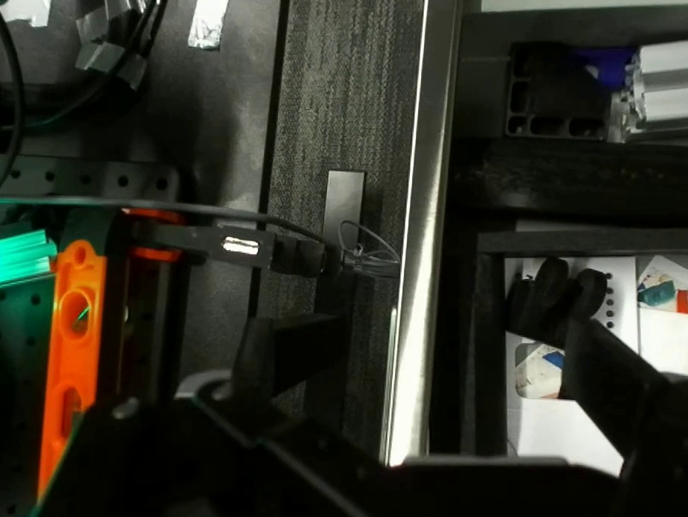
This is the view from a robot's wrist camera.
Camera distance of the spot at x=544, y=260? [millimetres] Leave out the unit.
298
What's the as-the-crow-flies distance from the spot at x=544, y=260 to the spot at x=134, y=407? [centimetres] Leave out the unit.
24.5
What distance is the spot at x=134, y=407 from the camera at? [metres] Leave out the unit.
0.105
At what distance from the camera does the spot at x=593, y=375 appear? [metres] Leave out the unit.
0.148
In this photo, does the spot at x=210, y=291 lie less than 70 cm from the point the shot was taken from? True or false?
true
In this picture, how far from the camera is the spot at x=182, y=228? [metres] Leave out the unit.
0.278
